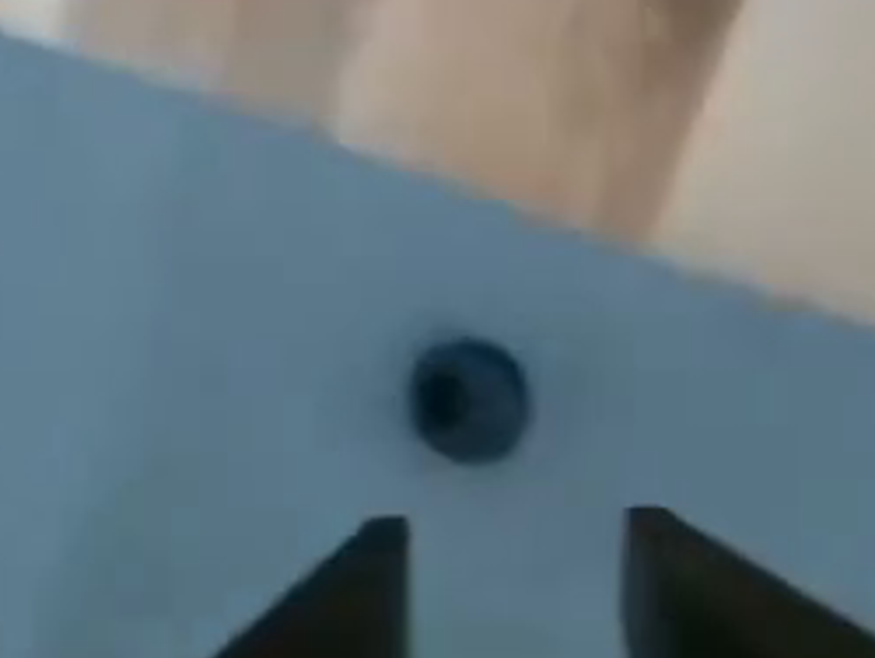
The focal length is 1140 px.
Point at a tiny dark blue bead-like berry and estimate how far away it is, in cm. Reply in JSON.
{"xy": [467, 400], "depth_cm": 14.6}
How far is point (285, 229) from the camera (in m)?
0.146
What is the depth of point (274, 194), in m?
0.145
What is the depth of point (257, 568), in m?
0.147
